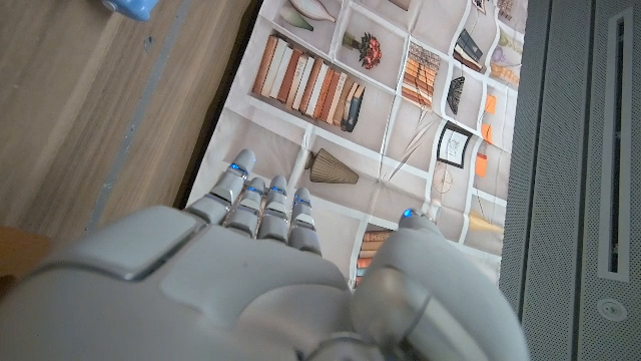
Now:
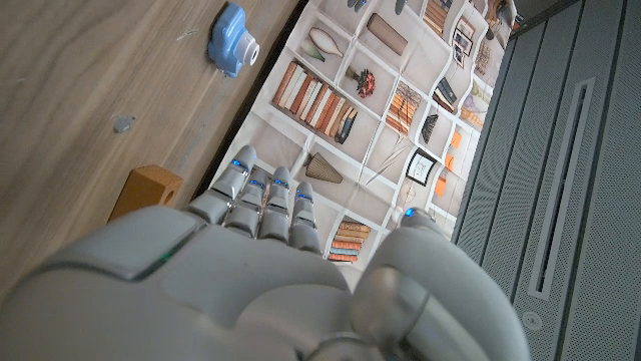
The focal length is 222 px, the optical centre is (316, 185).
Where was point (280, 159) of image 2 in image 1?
[274, 165]
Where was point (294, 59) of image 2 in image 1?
[274, 32]
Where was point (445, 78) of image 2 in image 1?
[465, 31]
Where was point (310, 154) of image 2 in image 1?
[313, 152]
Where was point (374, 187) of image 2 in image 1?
[399, 180]
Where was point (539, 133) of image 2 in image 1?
[572, 85]
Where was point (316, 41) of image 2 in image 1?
[299, 7]
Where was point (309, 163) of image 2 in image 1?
[313, 164]
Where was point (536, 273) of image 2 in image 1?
[604, 250]
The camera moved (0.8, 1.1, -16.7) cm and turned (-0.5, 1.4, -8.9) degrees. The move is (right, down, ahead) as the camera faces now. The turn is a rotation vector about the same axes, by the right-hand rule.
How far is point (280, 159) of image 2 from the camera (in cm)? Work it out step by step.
In image 1: (274, 165)
Lens distortion: small
With the camera's turn undone = (274, 165) rotated by (0.5, -1.4, 8.9) degrees = (272, 156)
Disparity in x = 272 - 280 = -8 px, too small to triangulate
Depth: about 66.3 cm
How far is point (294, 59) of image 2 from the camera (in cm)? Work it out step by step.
In image 1: (274, 32)
Lens distortion: small, but non-square pixels can throw off triangulation
Depth: about 67.1 cm
